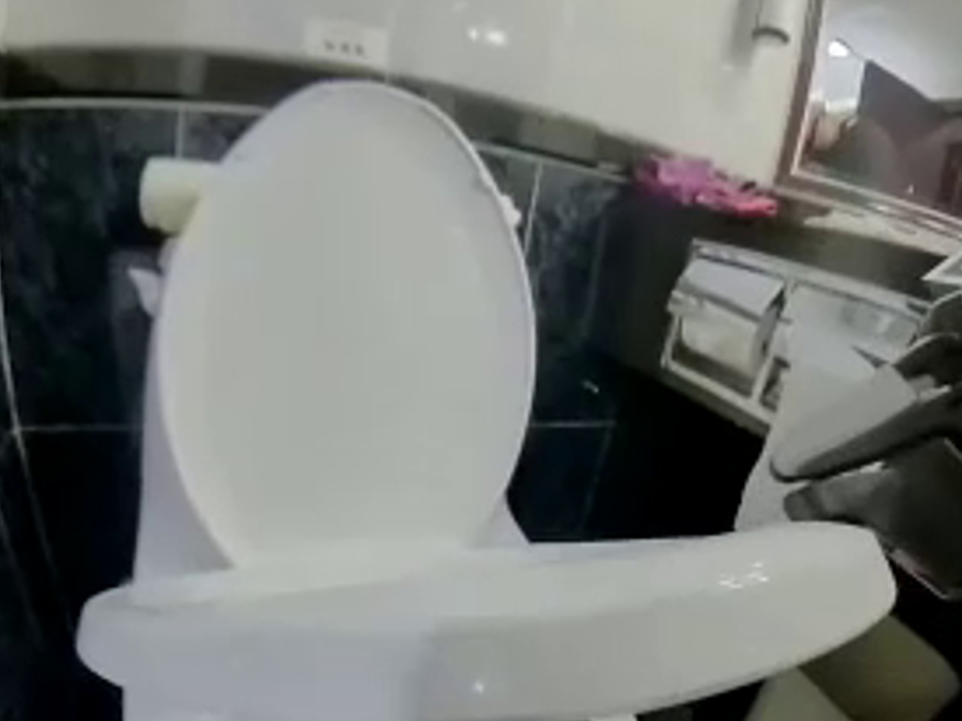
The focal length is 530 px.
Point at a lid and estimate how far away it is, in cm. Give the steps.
Position in the image: (348, 334)
Endpoints: (155, 336), (528, 304)
Apparent span = √((528 − 155)² + (336 − 304)²) = 374 px
Real span ≈ 34.7 cm
Distance from the camera = focal length × real span / apparent span = 530 × 34.7 / 374 = 49.2 cm
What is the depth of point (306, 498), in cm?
48.3
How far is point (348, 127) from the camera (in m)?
0.427
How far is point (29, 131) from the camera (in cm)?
44.8
